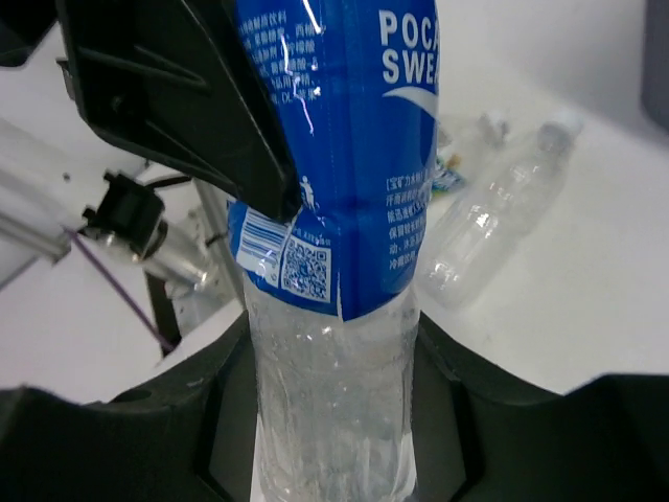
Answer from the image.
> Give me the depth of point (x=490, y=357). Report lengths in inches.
13.6
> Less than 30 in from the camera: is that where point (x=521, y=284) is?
yes
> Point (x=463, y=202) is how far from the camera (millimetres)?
431
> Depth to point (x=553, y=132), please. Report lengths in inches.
15.0
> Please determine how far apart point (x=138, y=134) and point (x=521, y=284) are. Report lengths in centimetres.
33.4
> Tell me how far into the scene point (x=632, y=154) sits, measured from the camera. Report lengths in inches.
14.7
